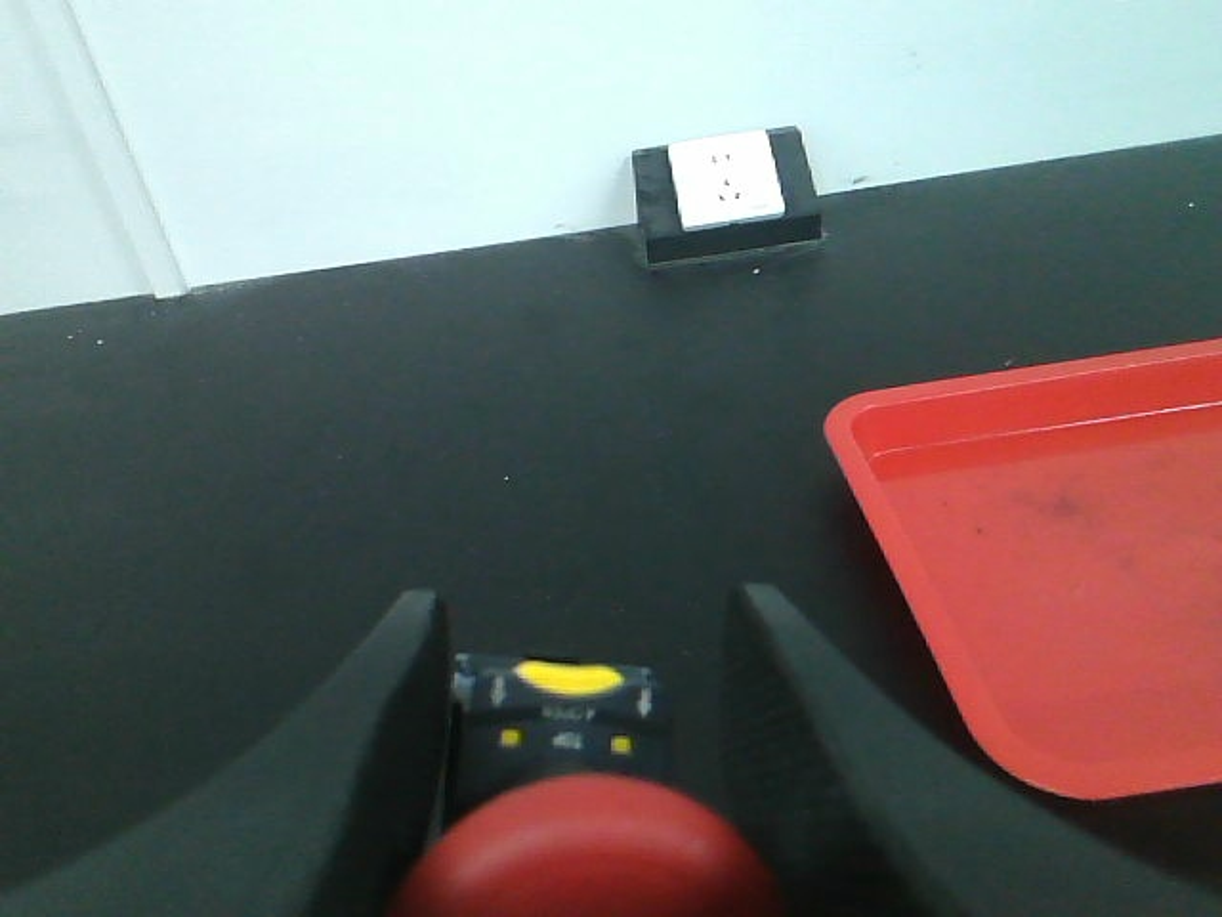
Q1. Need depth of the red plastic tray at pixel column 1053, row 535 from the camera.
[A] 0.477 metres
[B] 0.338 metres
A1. [A] 0.477 metres

